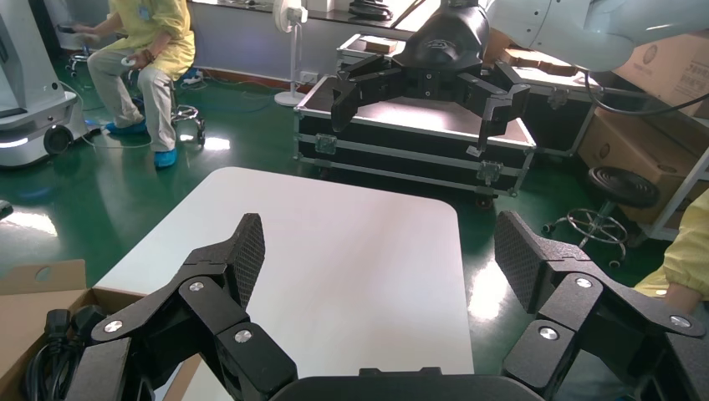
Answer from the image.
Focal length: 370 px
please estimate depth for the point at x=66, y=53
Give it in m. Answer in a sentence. Looking through the camera, the point at x=66, y=53 is about 3.629m away.
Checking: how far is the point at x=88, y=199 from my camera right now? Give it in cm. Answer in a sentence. The point at x=88, y=199 has a depth from the camera of 191.1cm.
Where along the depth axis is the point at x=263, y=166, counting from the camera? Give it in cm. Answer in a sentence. From where the picture was taken, the point at x=263, y=166 is about 232.5cm away.
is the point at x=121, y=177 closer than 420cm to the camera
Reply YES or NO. YES
